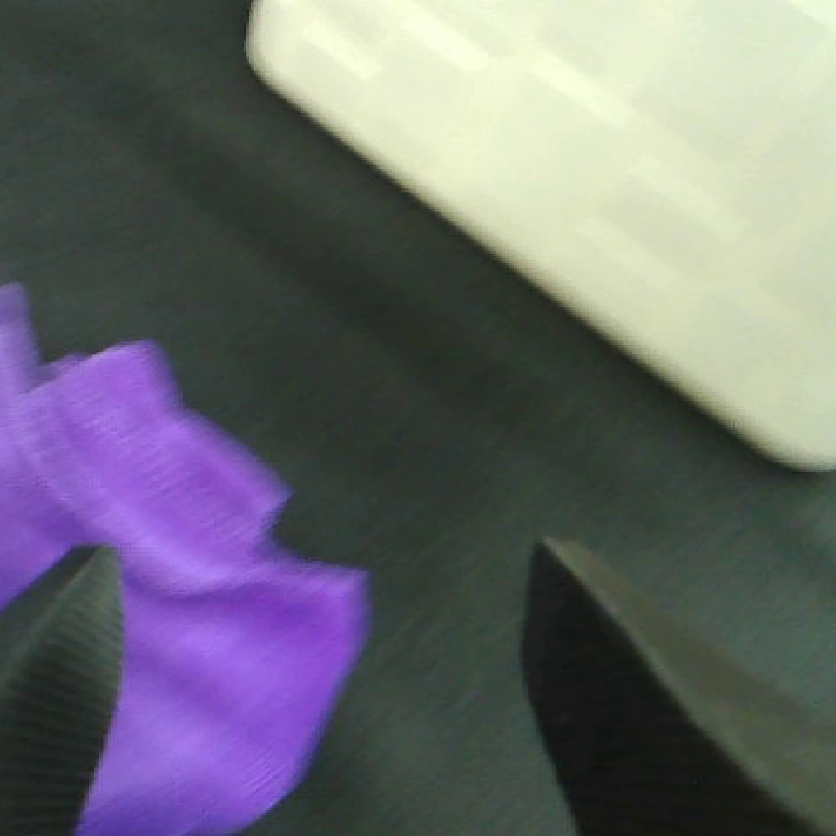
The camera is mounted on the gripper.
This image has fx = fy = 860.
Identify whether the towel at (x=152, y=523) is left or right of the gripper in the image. Left.
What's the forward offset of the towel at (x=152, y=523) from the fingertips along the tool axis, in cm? 9.6 cm.
